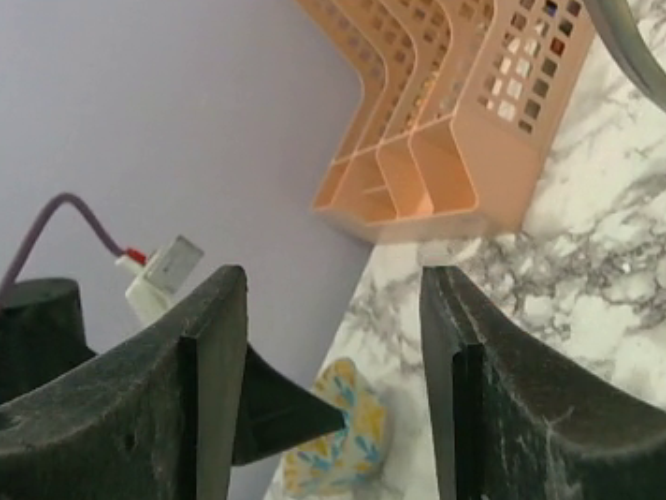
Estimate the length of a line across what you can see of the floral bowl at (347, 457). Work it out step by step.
True span ≈ 10.2 cm
Edges: (318, 494), (366, 382)
Span in the image = √((366 - 318)² + (494 - 382)²) = 122 px
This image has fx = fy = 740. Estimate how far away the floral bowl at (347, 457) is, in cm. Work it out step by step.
Depth = focal length × true span / span in the image = 740 × 10.2 / 122 = 61.9 cm
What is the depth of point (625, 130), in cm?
52.2
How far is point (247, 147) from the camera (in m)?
0.874
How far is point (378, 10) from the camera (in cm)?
81.9
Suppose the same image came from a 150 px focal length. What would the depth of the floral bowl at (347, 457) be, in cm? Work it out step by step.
Depth = focal length × true span / span in the image = 150 × 10.2 / 122 = 12.5 cm
